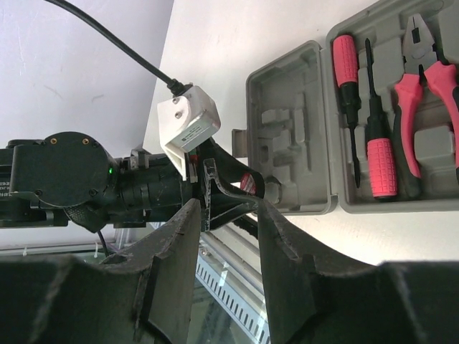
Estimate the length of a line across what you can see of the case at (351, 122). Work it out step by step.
True span ≈ 20.5 cm
Opposite edges: (351, 17), (351, 212)
Span in pixels = 212 - 17 = 195 px
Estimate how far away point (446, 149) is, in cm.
21.7
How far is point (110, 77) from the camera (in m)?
0.707
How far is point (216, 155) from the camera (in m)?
0.324
